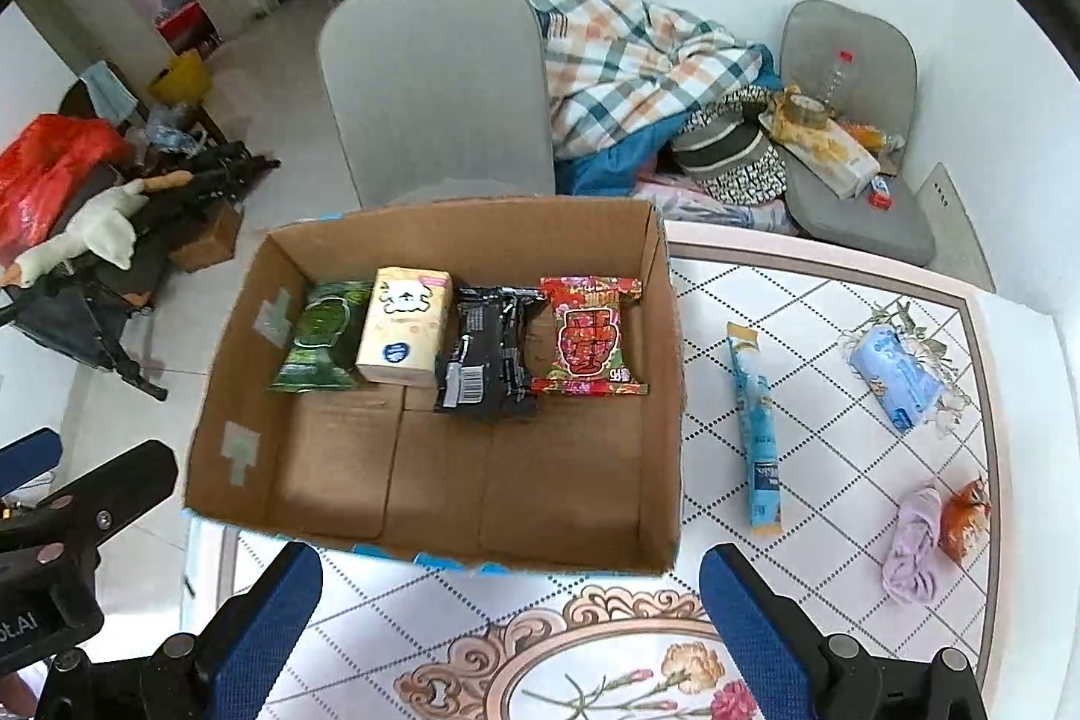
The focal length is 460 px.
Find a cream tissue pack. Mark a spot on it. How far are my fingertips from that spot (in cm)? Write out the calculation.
Where the fingertips would meet: pixel (511, 542), depth ≈ 12.9 cm
Cream tissue pack: pixel (404, 334), depth ≈ 35.1 cm
Forward = object depth - fingertip depth = 35.1 - 12.9 = 22.2 cm
Right of the fingertips ≈ -8.2 cm
Down from the fingertips ≈ -10.0 cm
Distance = sqrt(forward^2 + right^2 + down^2) = sqrt(22.2^2 + (-8.2)^2 + (-10.0)^2) = 25.7 cm
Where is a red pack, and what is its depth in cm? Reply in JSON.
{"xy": [591, 334], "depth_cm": 34.3}
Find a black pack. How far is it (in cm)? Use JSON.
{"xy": [486, 353], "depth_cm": 36.2}
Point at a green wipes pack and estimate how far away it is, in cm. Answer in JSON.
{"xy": [318, 338], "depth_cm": 35.7}
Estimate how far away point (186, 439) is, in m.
1.263
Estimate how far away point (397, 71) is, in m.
0.585
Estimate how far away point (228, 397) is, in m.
0.322
